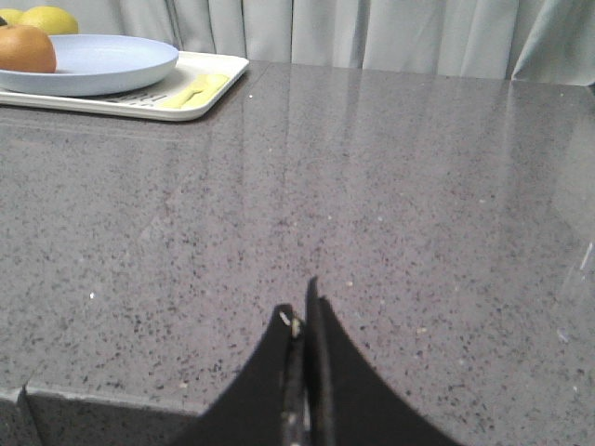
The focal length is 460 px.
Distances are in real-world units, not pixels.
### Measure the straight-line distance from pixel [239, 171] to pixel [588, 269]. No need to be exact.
About 10 in

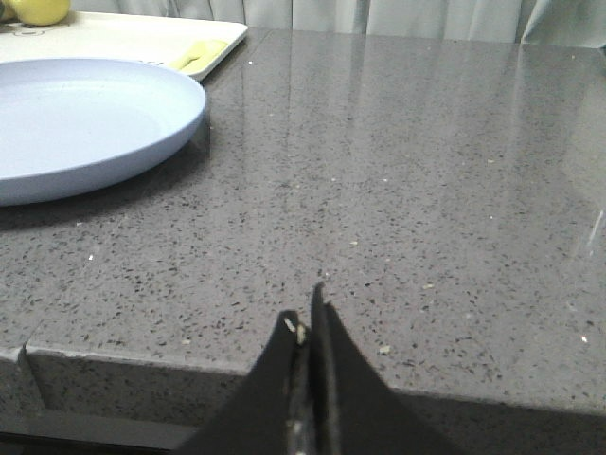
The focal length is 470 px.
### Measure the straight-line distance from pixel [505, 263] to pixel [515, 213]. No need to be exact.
About 2 in

